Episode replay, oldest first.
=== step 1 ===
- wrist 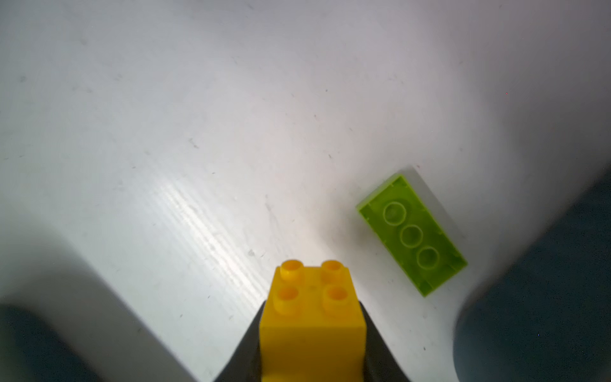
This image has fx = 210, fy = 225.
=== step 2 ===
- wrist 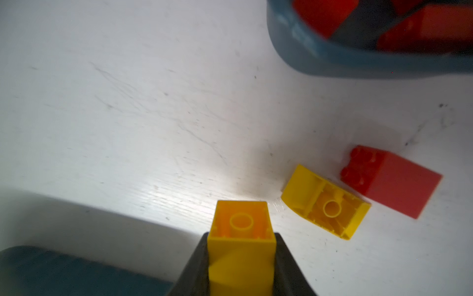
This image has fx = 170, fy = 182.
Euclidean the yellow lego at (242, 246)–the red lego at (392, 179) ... 108 millimetres
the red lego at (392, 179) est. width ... 32 millimetres
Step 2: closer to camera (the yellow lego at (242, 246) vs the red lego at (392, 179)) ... the yellow lego
